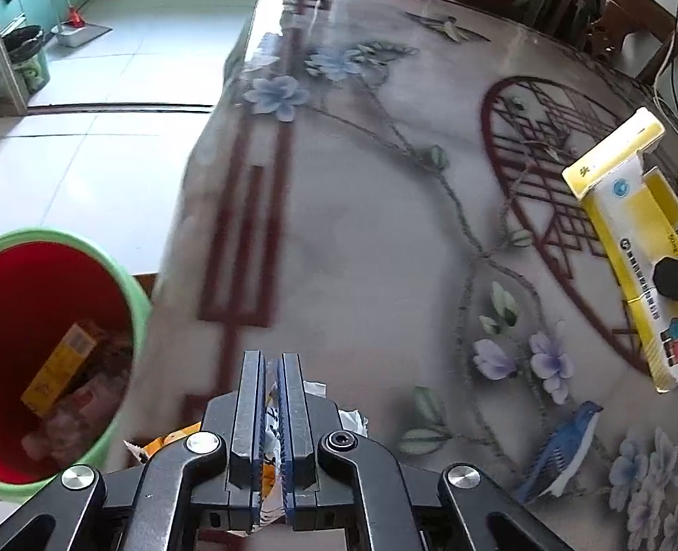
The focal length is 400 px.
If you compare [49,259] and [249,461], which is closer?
[249,461]

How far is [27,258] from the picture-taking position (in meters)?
0.30

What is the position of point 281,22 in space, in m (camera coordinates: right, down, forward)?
(-0.056, -0.294, 0.397)

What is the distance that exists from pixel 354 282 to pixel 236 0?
2335 millimetres

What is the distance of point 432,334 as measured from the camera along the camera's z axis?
24.2 cm

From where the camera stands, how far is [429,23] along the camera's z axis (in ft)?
1.56

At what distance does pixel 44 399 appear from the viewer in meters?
0.36

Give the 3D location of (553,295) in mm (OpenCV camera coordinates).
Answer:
(167, 17, 279)

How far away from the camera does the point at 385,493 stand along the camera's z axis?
68 millimetres

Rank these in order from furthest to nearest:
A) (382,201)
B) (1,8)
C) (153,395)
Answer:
(1,8) > (382,201) > (153,395)

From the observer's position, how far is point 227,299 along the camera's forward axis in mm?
226

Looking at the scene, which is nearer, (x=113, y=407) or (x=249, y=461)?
(x=249, y=461)

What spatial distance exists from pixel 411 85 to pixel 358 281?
24.1 cm

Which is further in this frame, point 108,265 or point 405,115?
point 405,115

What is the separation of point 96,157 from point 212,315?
126.7 cm

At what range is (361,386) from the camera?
0.713 feet

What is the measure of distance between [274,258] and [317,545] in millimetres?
168

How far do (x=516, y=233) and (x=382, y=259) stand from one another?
4.90 inches

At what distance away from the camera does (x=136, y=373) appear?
206 mm

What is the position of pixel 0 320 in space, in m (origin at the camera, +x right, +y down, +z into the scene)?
(-0.352, 0.054, 0.311)

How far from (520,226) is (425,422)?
0.18m

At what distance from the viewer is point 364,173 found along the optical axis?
0.969 feet

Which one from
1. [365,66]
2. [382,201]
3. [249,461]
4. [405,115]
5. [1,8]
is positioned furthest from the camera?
[1,8]
